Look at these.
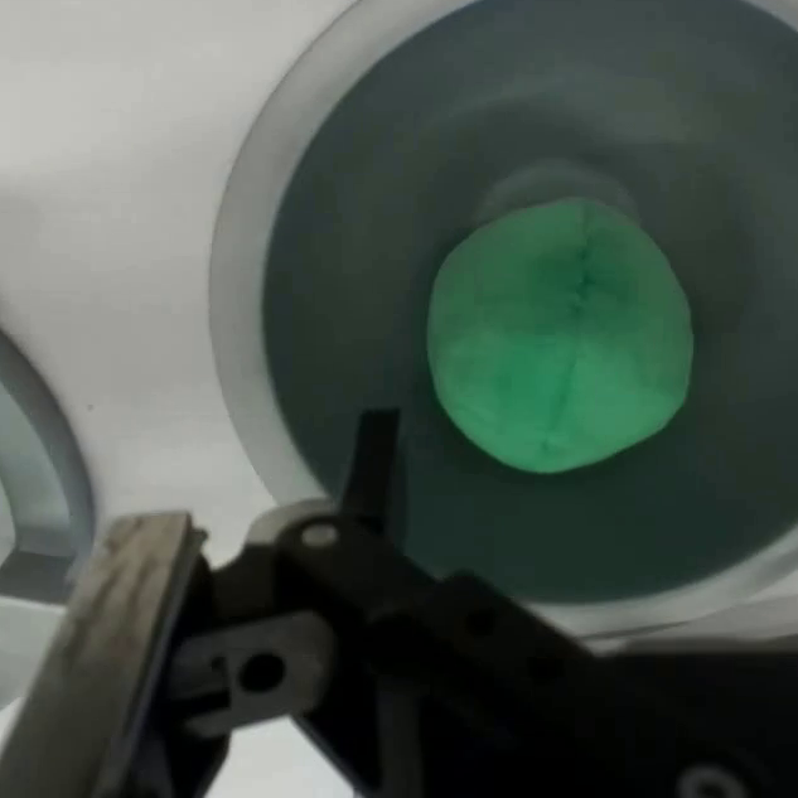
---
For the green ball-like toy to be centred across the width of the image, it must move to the left.
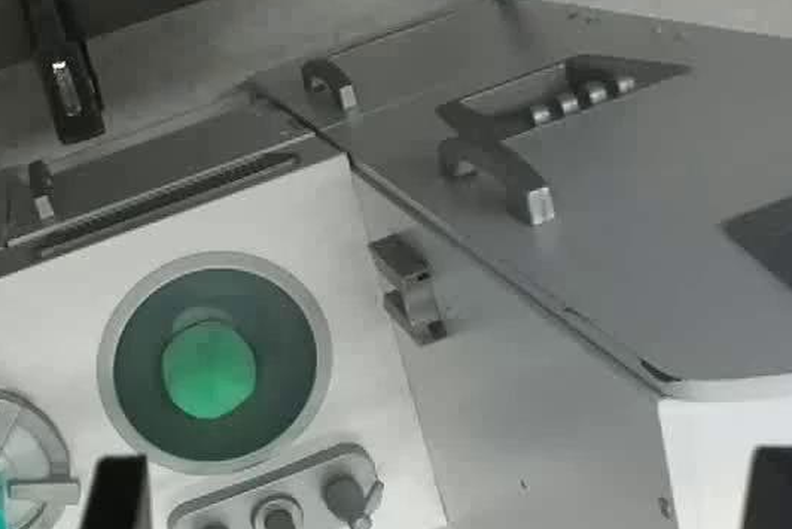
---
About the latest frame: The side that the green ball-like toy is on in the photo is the left.
